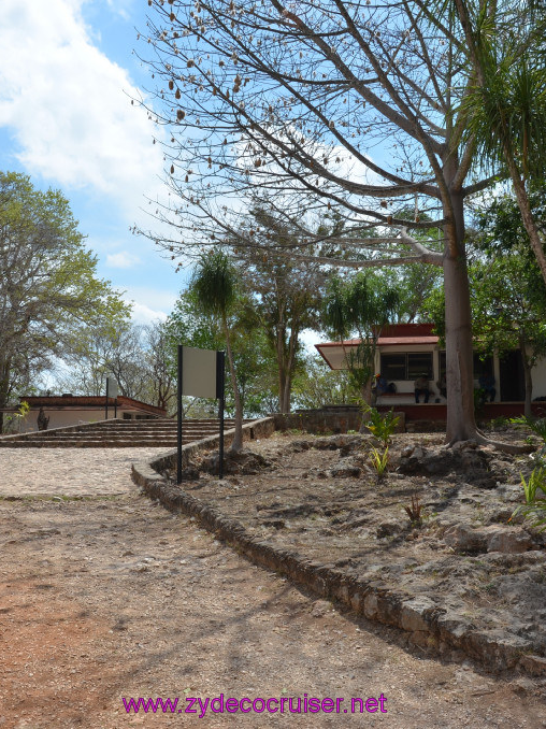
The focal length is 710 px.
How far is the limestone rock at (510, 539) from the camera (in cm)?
449.2
